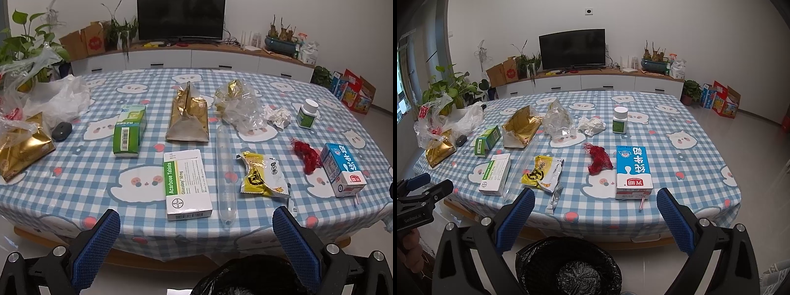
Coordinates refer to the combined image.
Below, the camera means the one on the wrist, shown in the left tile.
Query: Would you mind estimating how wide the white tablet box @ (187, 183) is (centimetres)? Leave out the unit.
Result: 6.0
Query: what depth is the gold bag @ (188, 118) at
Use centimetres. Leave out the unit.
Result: 32.0
